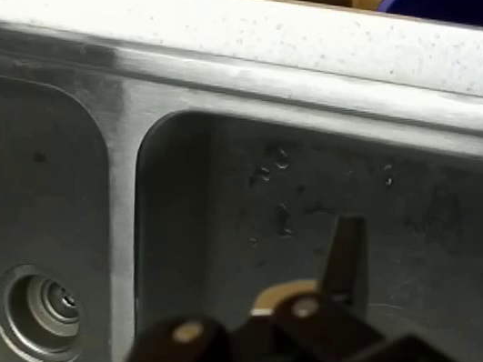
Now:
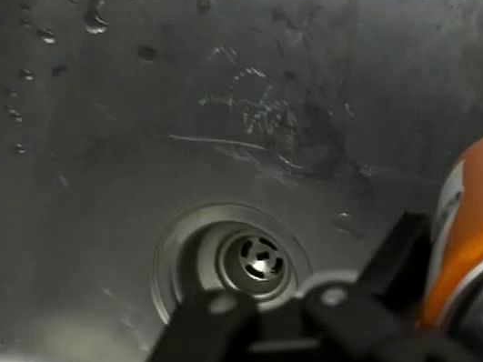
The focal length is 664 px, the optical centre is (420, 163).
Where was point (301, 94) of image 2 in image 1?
[426, 272]
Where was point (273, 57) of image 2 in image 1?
[405, 250]
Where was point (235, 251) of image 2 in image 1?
out of view
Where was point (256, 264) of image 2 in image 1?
out of view
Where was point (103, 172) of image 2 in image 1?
hidden
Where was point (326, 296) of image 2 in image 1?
on the gripper
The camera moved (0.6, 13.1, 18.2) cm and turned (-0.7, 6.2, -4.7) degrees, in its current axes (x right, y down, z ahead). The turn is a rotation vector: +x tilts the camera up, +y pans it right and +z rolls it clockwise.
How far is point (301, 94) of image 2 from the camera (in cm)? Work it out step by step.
Match in image 1: (426, 272)
Lens distortion: small
Without the rotation = (426, 272) rotated by (0.7, -6.2, 4.7) degrees = (345, 261)
Parallax in y = 261 - 94 = 167 px
Pixels from centre = 261 - 163 = 98 px
Depth = (focal length · move down - pixels from centre · move ahead) / parallax = (664 · 13.1 - 98 · 18.2) / 167 = (8698.4 - 1783.6) / 167 = 6914.8 / 167 = 41.4 cm
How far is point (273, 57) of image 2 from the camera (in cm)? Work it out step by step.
Match in image 1: (405, 250)
Lens distortion: small
Without the rotation = (405, 250) rotated by (0.7, -6.2, 4.7) degrees = (326, 238)
Parallax in y = 238 - 57 = 181 px
Pixels from centre = 238 - 163 = 75 px
Depth = (focal length · move down - pixels from centre · move ahead) / parallax = (664 · 13.1 - 75 · 18.2) / 181 = (8698.4 - 1365) / 181 = 7333.4 / 181 = 40.5 cm
